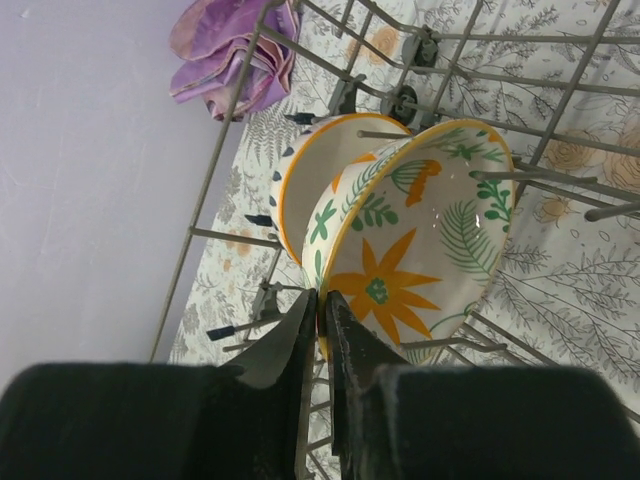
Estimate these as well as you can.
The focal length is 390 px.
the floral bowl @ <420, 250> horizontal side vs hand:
right
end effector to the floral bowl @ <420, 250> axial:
0.046m
